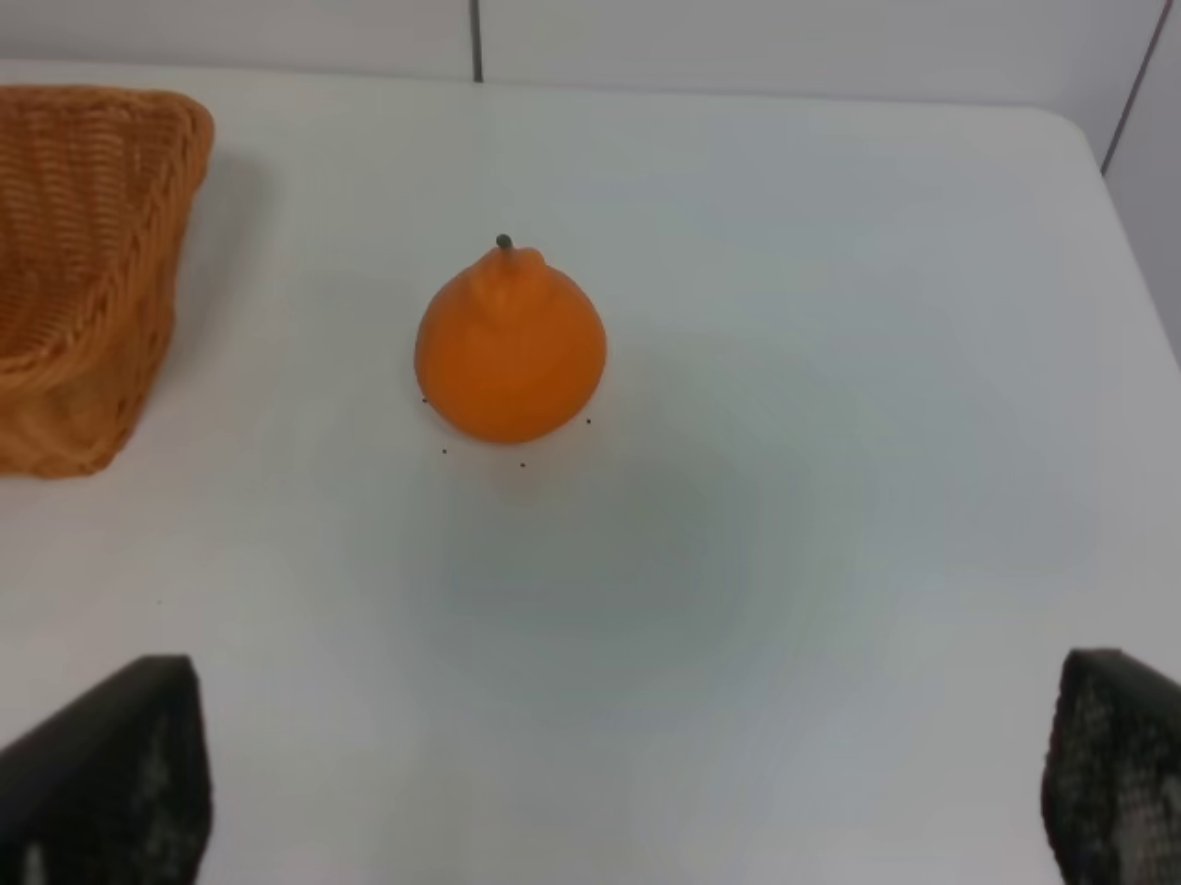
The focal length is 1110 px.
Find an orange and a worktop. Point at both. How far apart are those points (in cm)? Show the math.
Orange: pixel (510, 349), depth ≈ 44.9 cm
Worktop: pixel (831, 554), depth ≈ 44.8 cm
Gap in the image plane ≈ 15.4 cm
Depth gap = 44.9 − 44.8 = 0.1 cm
Distance = √(gap in the image plane² + depth gap²) = √(15.4² + 0.1²) = 15.4 cm
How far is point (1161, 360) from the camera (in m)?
0.514
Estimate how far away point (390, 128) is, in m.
0.668
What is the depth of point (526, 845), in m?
0.375
